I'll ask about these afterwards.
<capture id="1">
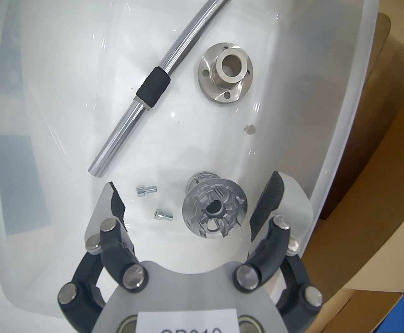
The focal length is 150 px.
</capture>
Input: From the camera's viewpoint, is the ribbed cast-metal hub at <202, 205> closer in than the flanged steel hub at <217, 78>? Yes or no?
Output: yes
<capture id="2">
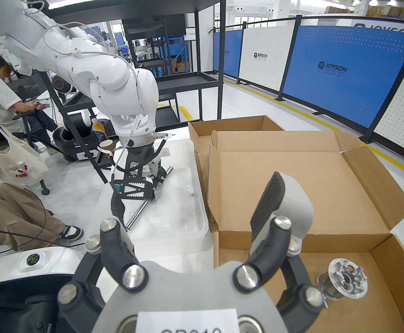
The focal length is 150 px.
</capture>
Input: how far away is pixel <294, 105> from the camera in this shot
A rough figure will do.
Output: about 2134 mm
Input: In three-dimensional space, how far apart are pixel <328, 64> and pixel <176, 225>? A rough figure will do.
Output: about 2218 mm
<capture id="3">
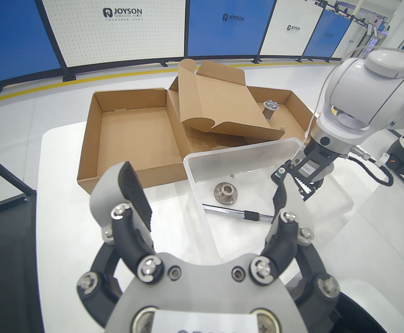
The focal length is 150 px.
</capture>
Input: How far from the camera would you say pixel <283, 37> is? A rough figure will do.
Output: about 2389 mm
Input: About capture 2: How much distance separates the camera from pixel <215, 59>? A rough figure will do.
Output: about 2845 mm
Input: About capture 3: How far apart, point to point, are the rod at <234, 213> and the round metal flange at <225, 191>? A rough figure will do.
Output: about 60 mm
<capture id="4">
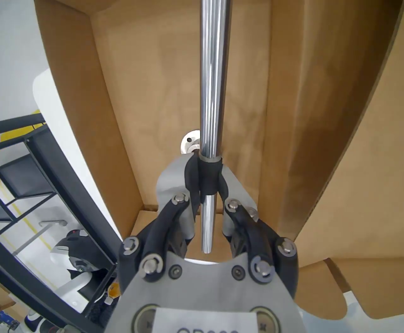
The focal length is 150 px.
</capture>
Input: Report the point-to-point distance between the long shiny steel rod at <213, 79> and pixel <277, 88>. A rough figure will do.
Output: about 90 mm
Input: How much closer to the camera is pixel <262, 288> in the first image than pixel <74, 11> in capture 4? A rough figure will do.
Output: 83 mm
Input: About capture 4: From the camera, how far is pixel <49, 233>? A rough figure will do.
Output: about 1675 mm
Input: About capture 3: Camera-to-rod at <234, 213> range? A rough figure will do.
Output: about 335 mm
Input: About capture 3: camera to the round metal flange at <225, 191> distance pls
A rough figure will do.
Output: about 374 mm
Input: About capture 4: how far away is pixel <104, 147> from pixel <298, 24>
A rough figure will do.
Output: about 237 mm
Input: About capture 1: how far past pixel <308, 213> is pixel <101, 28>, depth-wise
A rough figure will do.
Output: about 69 mm
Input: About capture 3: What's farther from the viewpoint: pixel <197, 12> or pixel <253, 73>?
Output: pixel <253, 73>
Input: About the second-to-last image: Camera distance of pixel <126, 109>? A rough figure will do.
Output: about 508 mm
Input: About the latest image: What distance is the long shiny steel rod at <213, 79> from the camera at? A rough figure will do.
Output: about 91 mm
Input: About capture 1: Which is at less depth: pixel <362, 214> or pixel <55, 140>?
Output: pixel <362, 214>
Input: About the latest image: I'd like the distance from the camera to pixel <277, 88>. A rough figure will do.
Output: about 144 mm
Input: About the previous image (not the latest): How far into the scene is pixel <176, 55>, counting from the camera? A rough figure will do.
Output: about 1925 mm
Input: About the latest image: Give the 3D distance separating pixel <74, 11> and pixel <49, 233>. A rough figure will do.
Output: about 2468 mm
